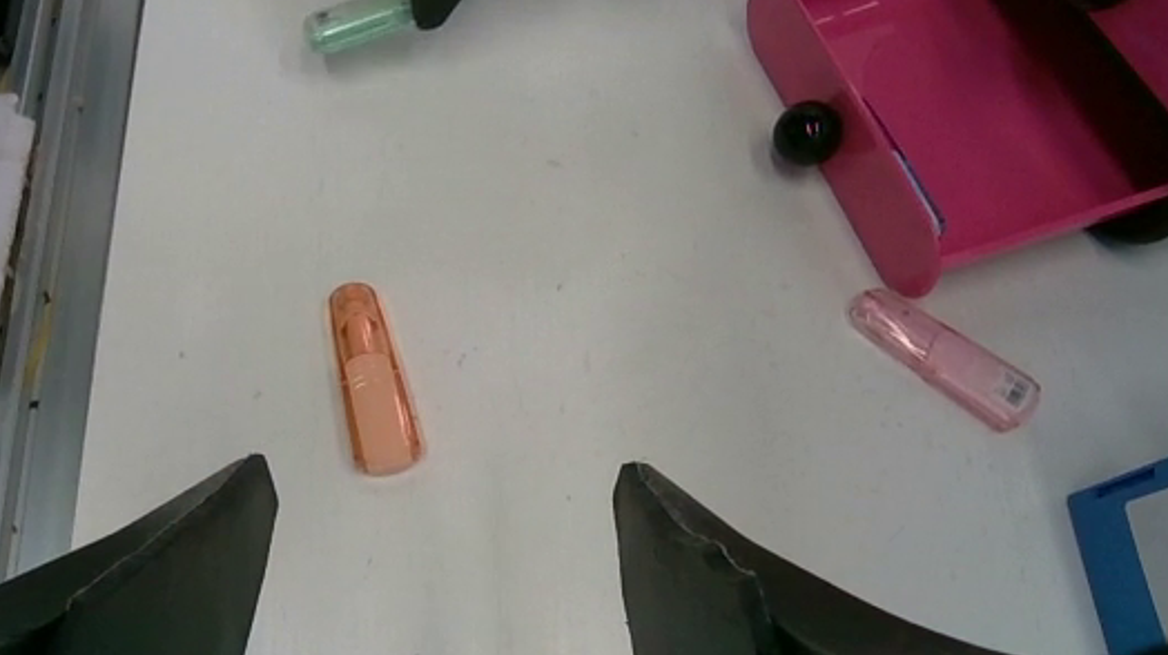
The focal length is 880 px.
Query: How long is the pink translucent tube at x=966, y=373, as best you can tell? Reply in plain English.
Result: In the real world, the longest dimension of the pink translucent tube at x=966, y=373 is about 8.5 cm.
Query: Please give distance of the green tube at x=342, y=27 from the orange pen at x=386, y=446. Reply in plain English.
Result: The distance from the green tube at x=342, y=27 to the orange pen at x=386, y=446 is 21.4 cm.
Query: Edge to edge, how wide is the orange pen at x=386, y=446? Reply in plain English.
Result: The span of the orange pen at x=386, y=446 from edge to edge is 2.5 cm.
